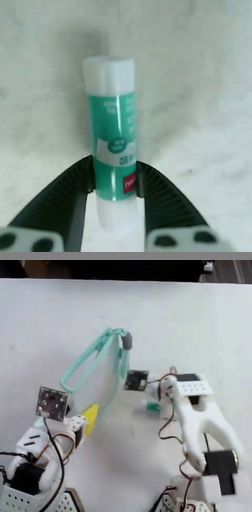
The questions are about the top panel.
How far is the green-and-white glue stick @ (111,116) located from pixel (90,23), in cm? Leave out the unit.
4.1

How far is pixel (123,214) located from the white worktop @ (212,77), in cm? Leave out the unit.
8.2

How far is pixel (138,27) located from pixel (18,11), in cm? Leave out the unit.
5.1

